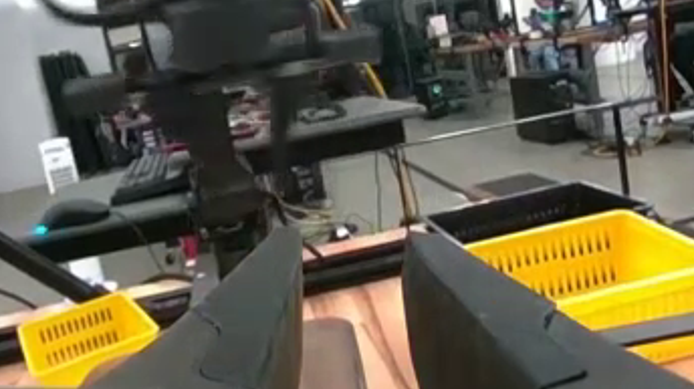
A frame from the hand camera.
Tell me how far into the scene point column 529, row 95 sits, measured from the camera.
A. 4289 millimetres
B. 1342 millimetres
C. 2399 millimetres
A.
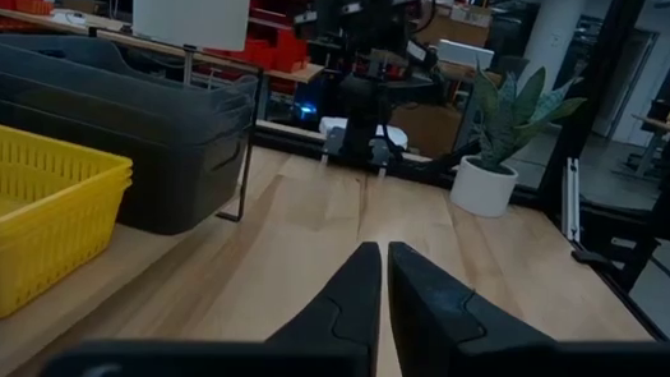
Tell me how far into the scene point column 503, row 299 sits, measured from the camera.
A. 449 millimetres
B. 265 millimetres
A.
